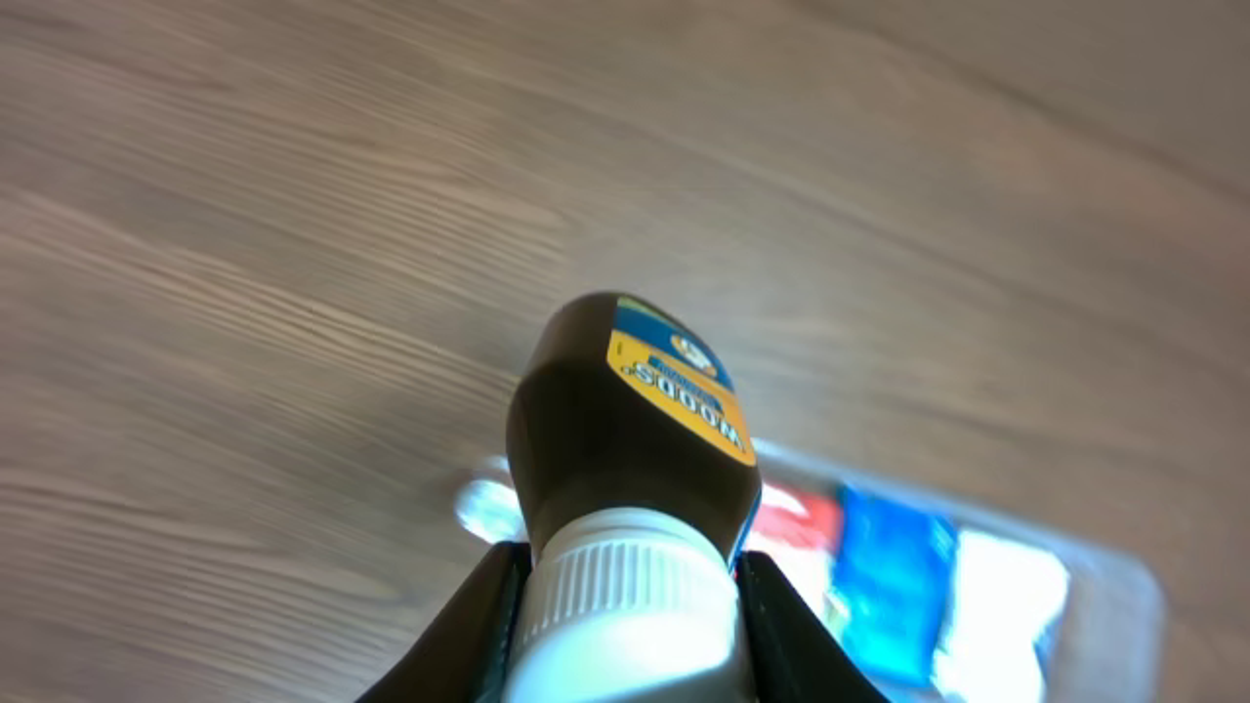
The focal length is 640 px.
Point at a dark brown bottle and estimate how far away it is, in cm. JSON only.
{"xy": [627, 430], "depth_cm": 10.2}
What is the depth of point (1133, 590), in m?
0.504
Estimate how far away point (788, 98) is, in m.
0.509
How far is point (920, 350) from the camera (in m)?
0.501
